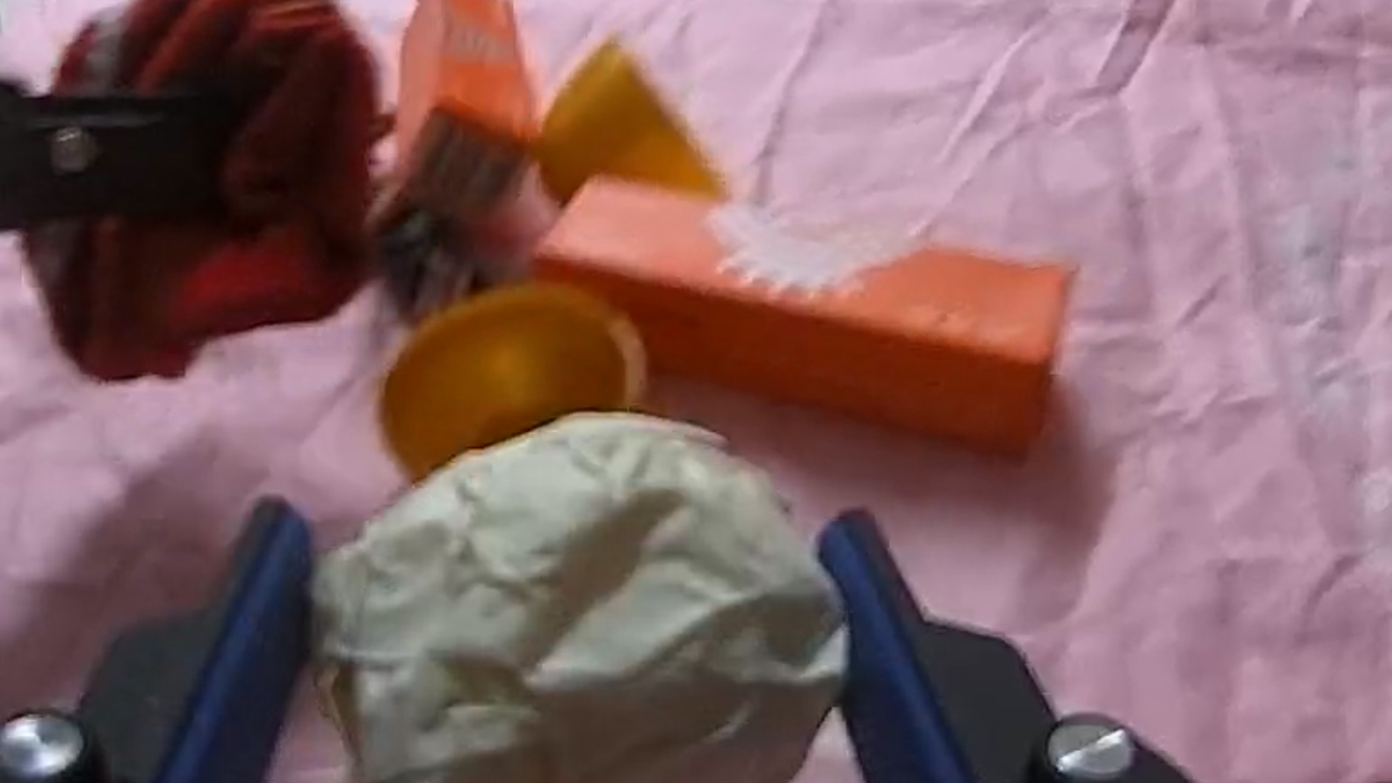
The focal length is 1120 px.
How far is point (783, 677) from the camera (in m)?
0.094
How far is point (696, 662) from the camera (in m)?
0.091
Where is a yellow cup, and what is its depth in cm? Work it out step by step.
Position in the image: (526, 358)
Edges: (380, 412), (631, 327)
Size in the image = √((631 - 380)² + (412 - 327)²) = 265 px
Physical size ≈ 4.3 cm
Distance = focal length · physical size / size in the image = 1120 · 4.3 / 265 = 18.2 cm
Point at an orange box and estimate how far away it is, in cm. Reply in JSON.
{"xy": [939, 342], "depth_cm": 16.5}
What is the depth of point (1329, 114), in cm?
22.5
